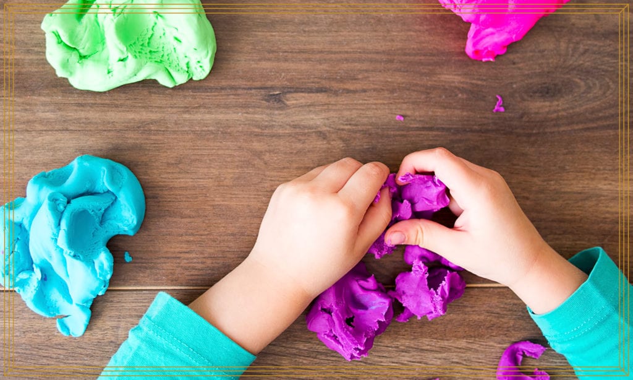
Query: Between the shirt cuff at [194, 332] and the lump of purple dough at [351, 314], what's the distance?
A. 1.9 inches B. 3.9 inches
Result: B
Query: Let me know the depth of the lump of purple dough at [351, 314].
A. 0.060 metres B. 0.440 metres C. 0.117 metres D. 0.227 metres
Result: B
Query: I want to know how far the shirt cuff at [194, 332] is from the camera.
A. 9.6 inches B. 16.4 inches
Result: B
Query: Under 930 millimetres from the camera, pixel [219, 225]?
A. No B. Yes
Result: B
